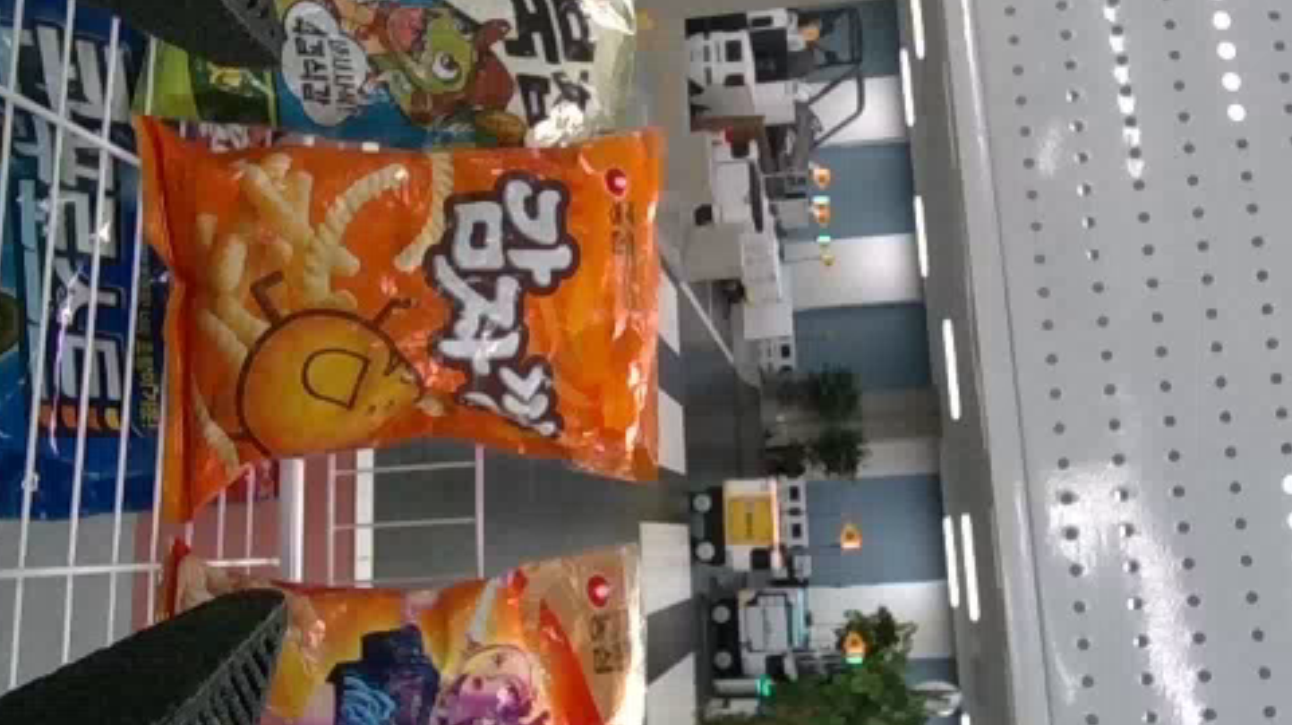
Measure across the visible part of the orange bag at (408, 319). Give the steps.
Real size ≈ 21.2 cm
Opposite edges: (167, 319), (654, 319)
Size in the image = 654 - 167 = 487 px
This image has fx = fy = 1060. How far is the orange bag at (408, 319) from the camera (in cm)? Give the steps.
Depth = focal length × real size / size in the image = 1060 × 21.2 / 487 = 46.1 cm
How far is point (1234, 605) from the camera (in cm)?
45.4
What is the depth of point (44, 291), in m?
0.445
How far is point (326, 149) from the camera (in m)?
0.454
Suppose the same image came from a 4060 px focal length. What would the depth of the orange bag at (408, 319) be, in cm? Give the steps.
Depth = focal length × real size / size in the image = 4060 × 21.2 / 487 = 176.7 cm
